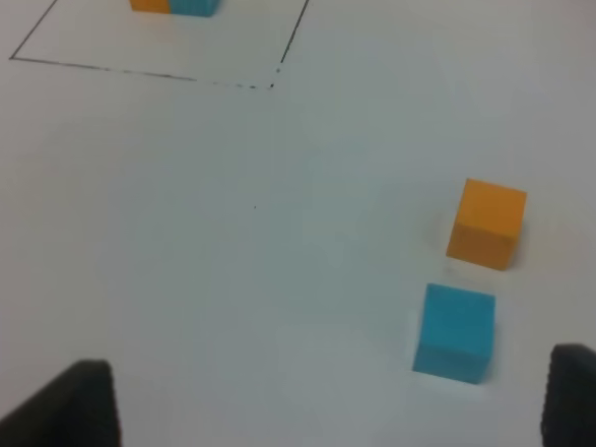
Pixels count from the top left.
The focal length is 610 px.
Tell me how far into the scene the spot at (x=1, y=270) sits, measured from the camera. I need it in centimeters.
44.0 cm, roughly.
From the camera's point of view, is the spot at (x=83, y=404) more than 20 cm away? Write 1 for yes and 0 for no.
0
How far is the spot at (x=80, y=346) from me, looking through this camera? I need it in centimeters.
Depth: 39.9 cm.
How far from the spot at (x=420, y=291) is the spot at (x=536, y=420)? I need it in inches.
That's roughly 4.2 in.
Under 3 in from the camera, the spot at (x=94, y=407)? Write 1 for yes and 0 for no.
0
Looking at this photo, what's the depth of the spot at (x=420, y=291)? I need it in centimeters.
It's roughly 41.7 cm from the lens.
